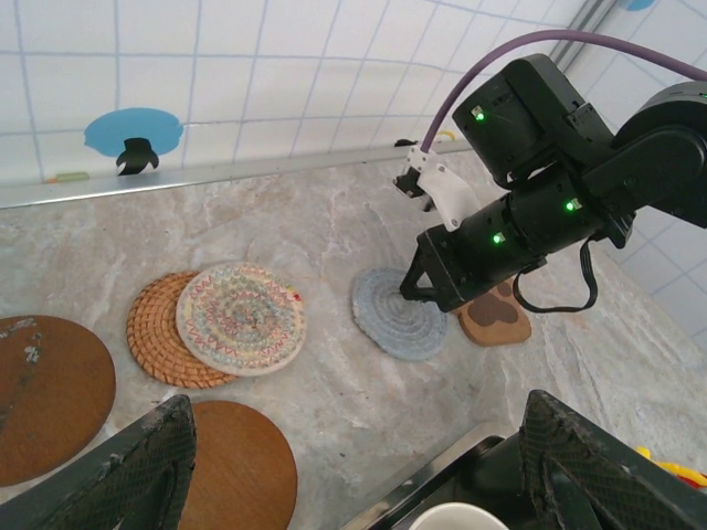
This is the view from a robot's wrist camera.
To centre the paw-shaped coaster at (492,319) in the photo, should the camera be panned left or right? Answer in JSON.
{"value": "right"}

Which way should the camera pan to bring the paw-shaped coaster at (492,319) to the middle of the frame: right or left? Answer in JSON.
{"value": "right"}

